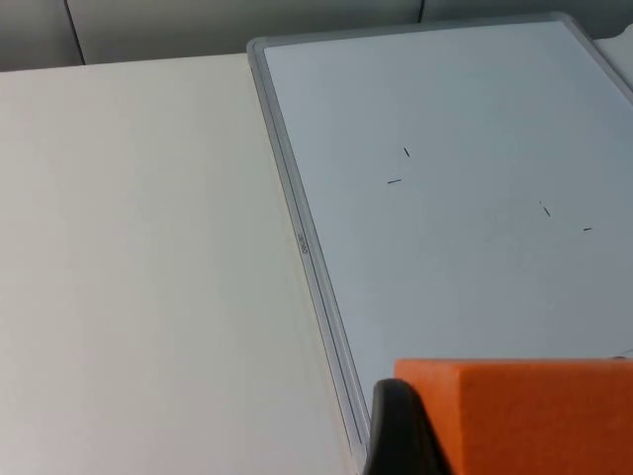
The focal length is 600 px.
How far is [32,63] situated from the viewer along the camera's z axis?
2.233 ft

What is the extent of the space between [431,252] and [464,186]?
0.279 ft

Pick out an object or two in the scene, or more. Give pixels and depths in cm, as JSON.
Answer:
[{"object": "orange cube", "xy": [524, 416], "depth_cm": 9.1}]

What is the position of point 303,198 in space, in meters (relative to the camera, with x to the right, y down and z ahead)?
(-0.015, -0.044, 0.530)

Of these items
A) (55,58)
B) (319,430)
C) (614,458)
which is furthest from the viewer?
(55,58)

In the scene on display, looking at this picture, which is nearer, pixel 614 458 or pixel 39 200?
pixel 614 458

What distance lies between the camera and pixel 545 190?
549 millimetres

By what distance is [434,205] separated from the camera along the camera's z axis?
53.2 centimetres

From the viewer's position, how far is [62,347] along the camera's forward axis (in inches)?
17.22

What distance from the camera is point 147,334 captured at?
44.7 cm

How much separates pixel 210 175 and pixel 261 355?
189 millimetres

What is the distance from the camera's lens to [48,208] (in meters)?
0.52

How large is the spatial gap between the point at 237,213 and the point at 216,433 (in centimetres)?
19.4

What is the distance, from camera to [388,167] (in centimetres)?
55.7

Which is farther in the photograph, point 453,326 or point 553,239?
point 553,239

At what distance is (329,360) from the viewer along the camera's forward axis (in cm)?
43.7

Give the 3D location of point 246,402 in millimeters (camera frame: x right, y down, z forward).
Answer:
(-50, 106, 419)

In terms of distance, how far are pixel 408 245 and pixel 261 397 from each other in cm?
17.5
